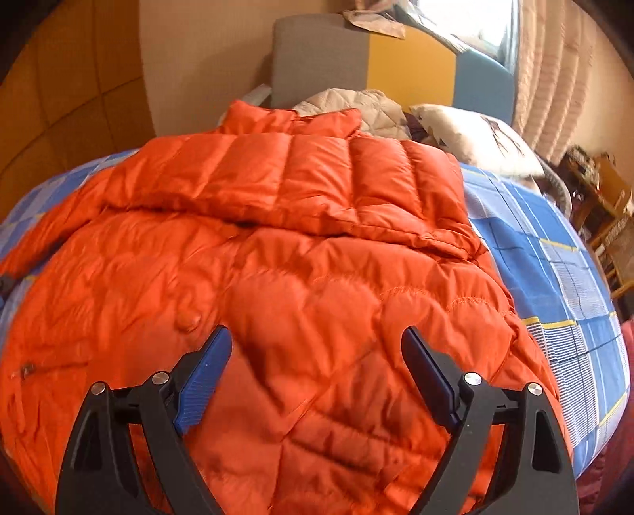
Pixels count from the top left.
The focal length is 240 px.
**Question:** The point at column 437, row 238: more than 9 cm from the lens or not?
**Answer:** Yes.

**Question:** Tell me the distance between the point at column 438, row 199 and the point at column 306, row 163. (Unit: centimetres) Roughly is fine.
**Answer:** 13

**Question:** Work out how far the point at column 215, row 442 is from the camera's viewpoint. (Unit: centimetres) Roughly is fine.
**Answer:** 9

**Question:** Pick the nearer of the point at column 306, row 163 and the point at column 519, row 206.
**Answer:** point at column 306, row 163

